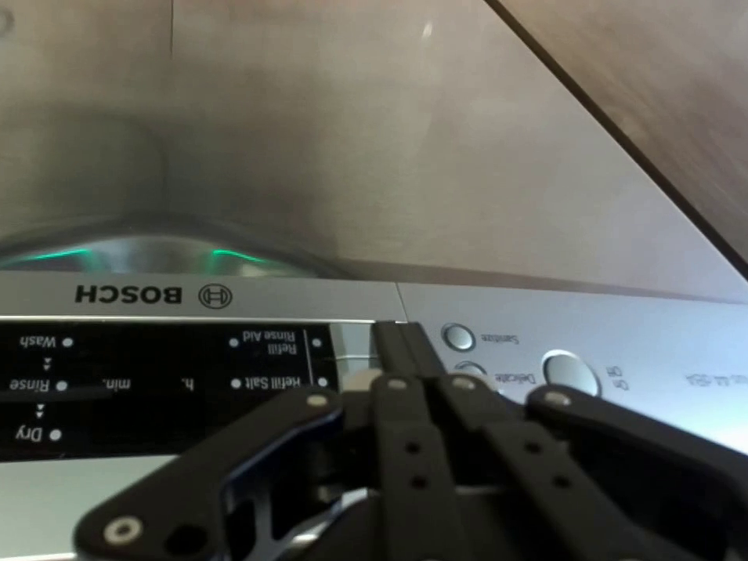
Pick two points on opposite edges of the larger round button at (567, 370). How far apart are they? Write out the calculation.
Actual size ≈ 2.1 cm
Edges: (544, 364), (597, 379)
Size in the image = √((597 - 544)² + (379 - 364)²) = 55 px
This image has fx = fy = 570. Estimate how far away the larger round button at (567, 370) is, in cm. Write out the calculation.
Distance from the camera = focal length × actual size / size in the image = 570 × 2.1 / 55 = 21.8 cm
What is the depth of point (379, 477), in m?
0.091
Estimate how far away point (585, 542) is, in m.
0.075
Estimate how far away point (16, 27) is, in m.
0.342
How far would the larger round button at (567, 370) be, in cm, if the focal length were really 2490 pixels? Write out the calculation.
Distance from the camera = focal length × actual size / size in the image = 2490 × 2.1 / 55 = 95.1 cm
